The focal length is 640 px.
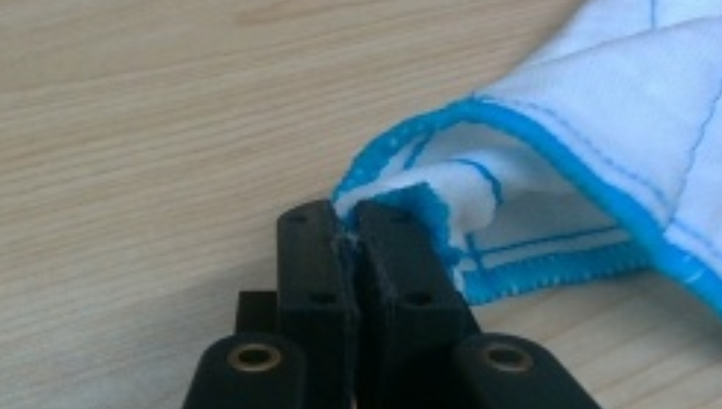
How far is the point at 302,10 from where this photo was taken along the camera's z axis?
19.2 centimetres

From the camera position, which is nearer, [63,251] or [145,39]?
[63,251]

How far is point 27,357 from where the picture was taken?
0.122 meters

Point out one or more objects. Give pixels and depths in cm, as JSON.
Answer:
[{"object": "cloth", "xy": [720, 104], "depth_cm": 16.0}]

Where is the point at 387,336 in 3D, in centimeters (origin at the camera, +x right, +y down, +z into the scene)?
(0.3, 1.6, 7.7)

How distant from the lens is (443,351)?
77 mm

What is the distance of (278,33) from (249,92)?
25 mm

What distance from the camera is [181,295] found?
0.441 ft

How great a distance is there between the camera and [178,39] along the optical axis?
0.589ft

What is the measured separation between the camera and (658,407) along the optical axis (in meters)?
0.134

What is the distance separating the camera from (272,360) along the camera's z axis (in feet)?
0.233

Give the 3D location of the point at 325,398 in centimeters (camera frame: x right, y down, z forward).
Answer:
(-0.5, 2.4, 7.9)

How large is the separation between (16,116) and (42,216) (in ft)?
0.111

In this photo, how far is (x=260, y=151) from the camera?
160mm

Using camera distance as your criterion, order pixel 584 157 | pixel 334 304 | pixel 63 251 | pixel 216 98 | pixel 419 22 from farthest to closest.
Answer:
pixel 419 22
pixel 216 98
pixel 63 251
pixel 584 157
pixel 334 304

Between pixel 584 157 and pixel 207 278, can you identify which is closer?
pixel 584 157

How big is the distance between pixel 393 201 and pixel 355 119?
0.223ft

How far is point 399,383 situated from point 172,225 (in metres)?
0.084
